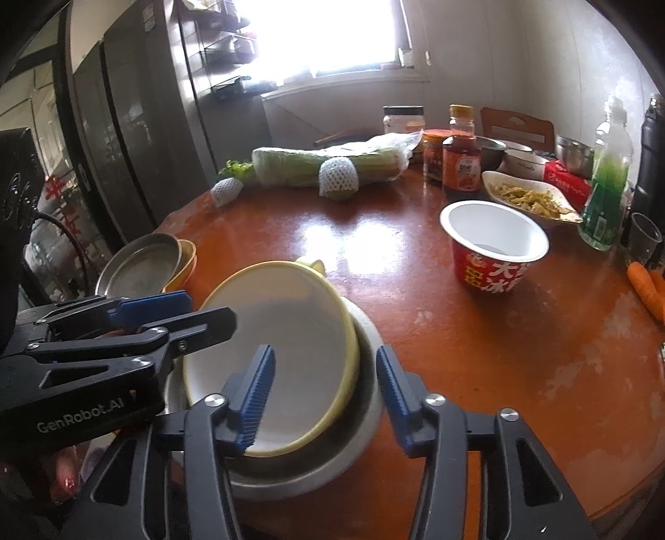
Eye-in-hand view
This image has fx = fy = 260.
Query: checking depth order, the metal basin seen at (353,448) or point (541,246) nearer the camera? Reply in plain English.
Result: I'd say the metal basin seen at (353,448).
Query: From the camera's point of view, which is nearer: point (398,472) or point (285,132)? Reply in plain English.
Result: Point (398,472) sits closer.
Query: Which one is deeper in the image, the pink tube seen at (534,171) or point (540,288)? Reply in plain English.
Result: I can't answer that: there isn't a pink tube in the photo.
